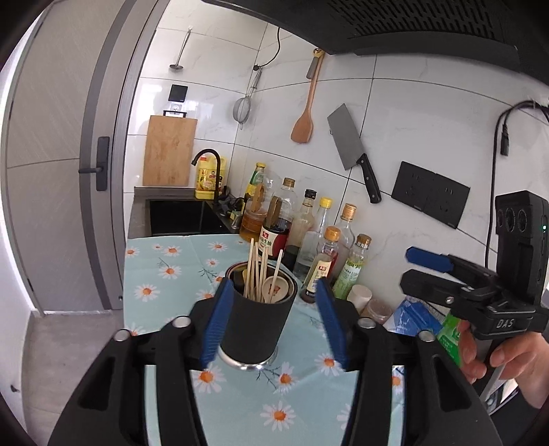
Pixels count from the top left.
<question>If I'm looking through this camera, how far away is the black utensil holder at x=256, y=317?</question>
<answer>26.2 cm</answer>
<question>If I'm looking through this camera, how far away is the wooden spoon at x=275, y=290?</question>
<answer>33.6 cm</answer>
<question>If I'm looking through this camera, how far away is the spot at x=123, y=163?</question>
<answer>83.3 cm</answer>
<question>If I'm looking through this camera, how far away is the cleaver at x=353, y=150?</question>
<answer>49.6 cm</answer>
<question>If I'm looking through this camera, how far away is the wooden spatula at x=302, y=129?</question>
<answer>64.9 cm</answer>
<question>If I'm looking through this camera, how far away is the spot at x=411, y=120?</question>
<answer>36.2 cm</answer>
